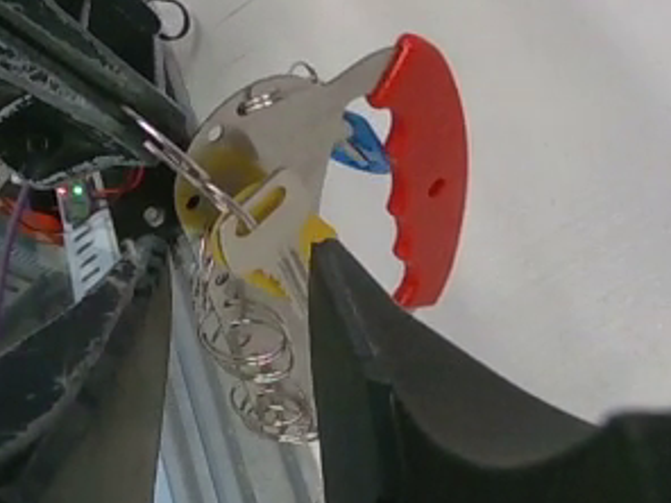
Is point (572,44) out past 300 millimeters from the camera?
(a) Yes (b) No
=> a
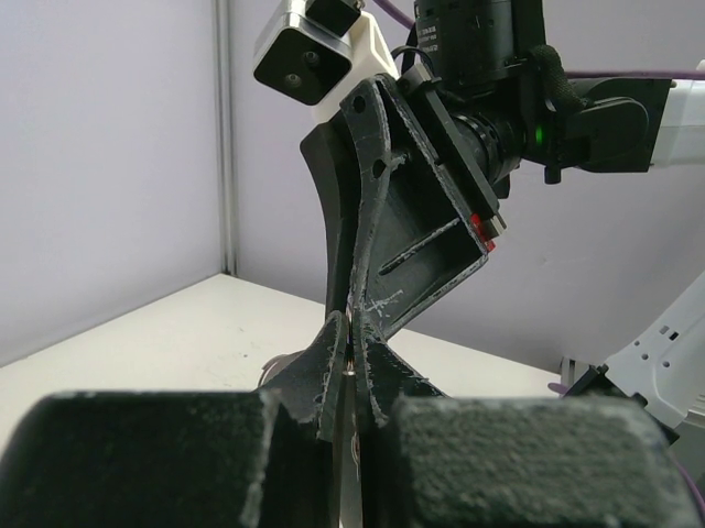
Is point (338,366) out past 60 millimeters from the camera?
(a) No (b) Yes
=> b
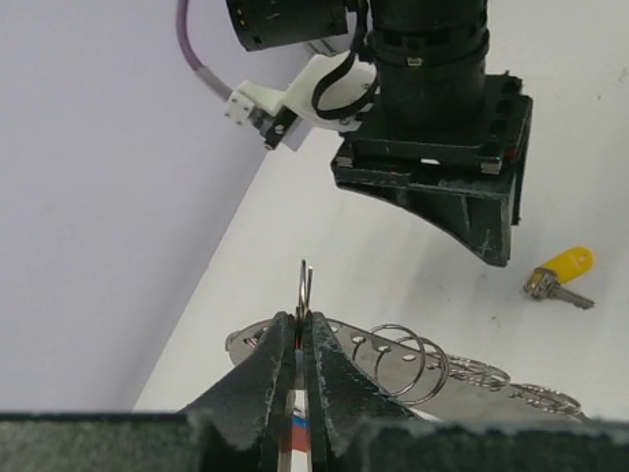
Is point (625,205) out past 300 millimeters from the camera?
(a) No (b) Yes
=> b
